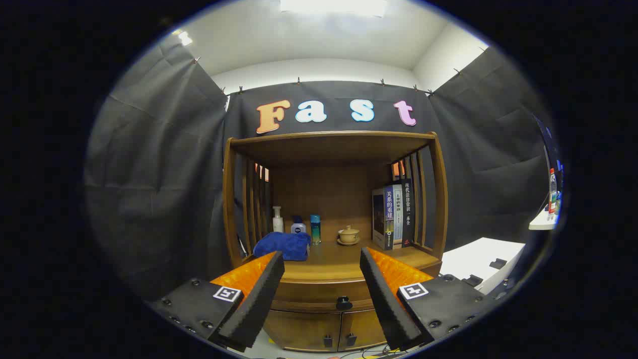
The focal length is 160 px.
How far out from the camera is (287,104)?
1250 mm

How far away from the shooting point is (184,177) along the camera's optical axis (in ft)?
2.400

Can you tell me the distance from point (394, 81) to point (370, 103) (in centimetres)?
59.9

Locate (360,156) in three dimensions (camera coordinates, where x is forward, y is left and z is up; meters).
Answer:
(0.589, -0.151, 0.097)

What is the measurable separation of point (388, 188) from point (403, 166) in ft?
0.472

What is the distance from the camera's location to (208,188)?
948mm

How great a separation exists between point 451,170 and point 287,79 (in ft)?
5.998

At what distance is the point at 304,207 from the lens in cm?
72.5

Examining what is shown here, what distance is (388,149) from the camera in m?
0.492

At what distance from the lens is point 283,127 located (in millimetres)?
1207

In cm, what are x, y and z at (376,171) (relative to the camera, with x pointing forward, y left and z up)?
(72.8, -26.7, 4.4)

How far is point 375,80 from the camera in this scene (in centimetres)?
132.8

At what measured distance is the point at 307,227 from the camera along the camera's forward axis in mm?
710

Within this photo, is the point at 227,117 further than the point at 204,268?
Yes

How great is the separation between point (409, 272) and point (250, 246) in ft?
1.661

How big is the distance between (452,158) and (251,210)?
60.71 inches

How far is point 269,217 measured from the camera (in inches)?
25.68

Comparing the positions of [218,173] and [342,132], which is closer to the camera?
[342,132]

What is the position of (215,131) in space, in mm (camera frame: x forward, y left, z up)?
(1097, 837, 459)

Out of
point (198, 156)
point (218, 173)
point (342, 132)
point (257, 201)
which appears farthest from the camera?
point (218, 173)

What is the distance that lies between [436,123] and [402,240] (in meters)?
1.399

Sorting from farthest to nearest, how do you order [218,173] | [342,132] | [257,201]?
[218,173]
[257,201]
[342,132]
